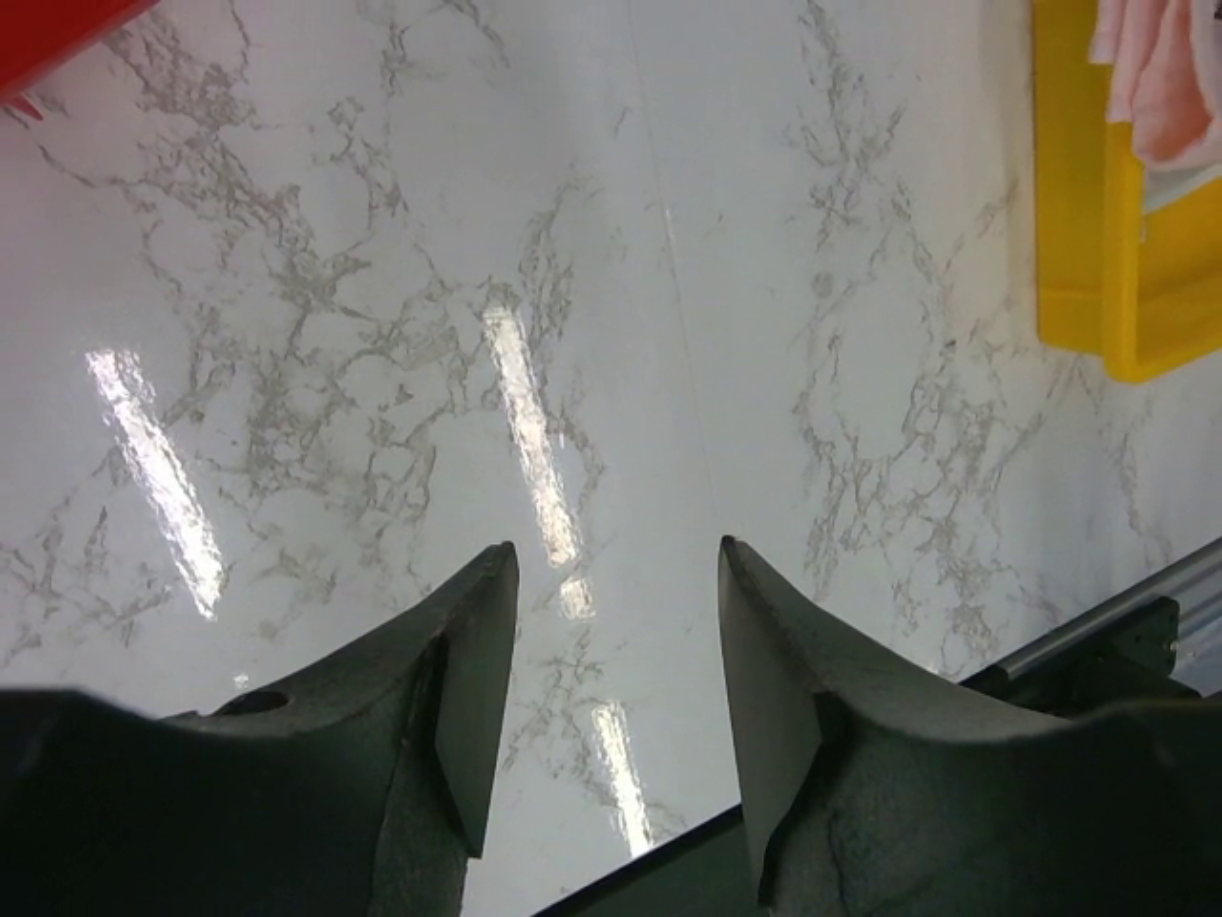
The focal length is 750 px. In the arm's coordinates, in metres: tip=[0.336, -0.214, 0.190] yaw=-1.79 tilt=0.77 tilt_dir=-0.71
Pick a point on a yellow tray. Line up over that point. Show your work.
Yellow tray: at (1131, 285)
Spot straight below the gripper: (441, 421)
Offset right in the image ≈ 0.335 m
Offset up in the image ≈ 0.053 m
Image right, in the arm's axes = (cos(yaw), sin(yaw)) = (cos(-1.79), sin(-1.79)) = (-0.217, -0.976)
Image up, in the arm's axes = (-sin(yaw), cos(yaw)) = (0.976, -0.217)
Move = offset right * image right + offset up * image up = 0.335 * (-0.217, -0.976) + 0.053 * (0.976, -0.217) = (-0.021, -0.338) m
New position = tip + move = (0.336, -0.214) + (-0.021, -0.338) = (0.315, -0.552) m
Length of the move = sqrt((-0.021)^2 + (-0.338)^2) = 0.339 m
Already lined up (within 0.02 m)? 0.339 >= 0.02, so no
